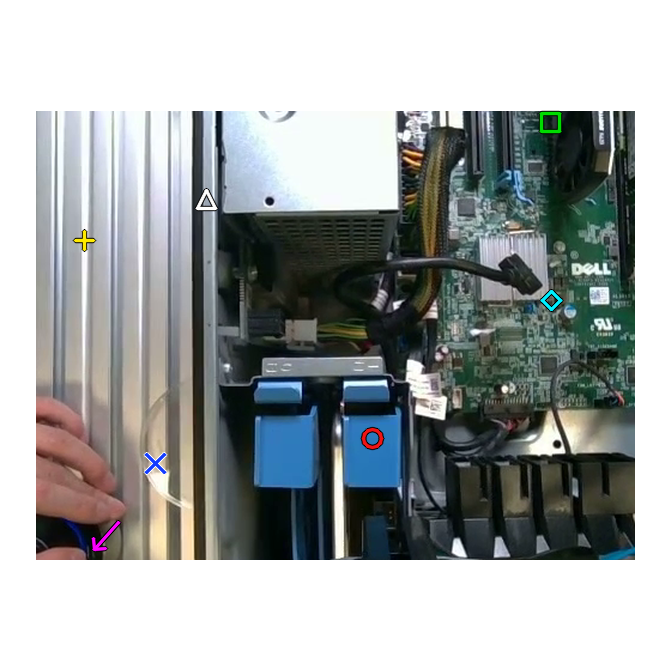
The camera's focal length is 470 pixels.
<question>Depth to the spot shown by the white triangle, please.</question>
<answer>0.168 m</answer>
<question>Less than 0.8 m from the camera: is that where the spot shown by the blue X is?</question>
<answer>yep</answer>
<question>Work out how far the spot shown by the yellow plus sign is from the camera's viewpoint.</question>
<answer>0.354 m</answer>
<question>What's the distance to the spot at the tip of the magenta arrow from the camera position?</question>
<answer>0.309 m</answer>
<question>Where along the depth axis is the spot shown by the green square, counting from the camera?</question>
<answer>0.321 m</answer>
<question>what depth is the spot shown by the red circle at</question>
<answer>0.172 m</answer>
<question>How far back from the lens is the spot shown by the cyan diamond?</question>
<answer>0.311 m</answer>
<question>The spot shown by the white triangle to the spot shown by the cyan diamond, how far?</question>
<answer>0.239 m</answer>
